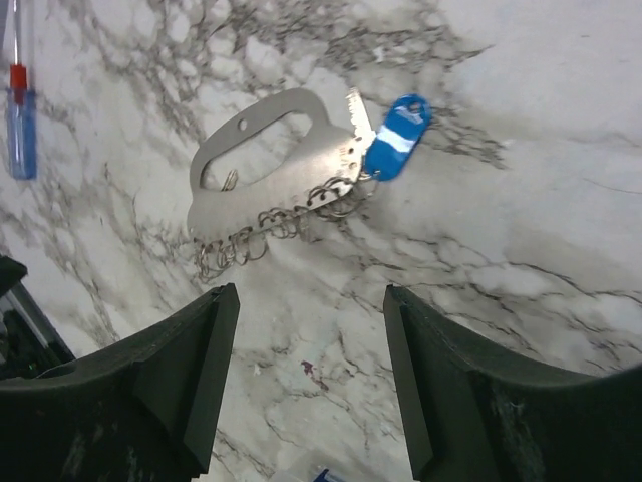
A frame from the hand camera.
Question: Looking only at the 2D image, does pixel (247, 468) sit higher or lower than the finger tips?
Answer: In the 2D image, pixel (247, 468) appears lower than the finger tips.

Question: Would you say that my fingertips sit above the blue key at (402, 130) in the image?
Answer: No.

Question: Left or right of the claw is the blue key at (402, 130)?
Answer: Right, judging by the image.

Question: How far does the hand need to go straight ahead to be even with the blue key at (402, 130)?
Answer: 100mm ahead.

